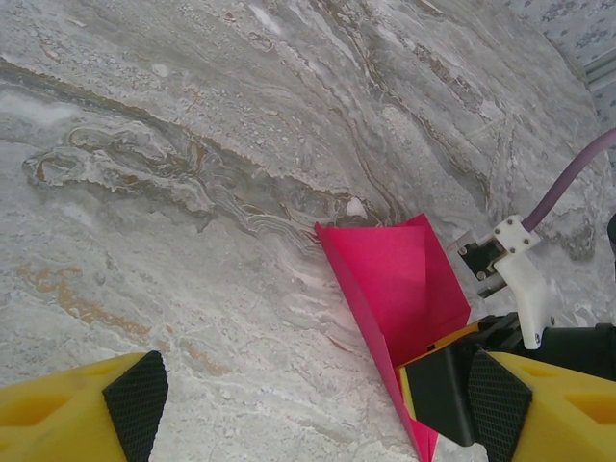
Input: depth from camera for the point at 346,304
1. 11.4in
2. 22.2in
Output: 1
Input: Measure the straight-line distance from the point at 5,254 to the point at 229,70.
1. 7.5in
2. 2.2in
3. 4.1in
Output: 1
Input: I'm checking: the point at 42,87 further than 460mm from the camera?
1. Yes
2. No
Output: 2
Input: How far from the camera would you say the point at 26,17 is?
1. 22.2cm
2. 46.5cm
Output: 1
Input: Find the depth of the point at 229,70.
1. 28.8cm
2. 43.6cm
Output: 1
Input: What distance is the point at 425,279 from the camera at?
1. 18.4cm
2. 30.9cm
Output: 2
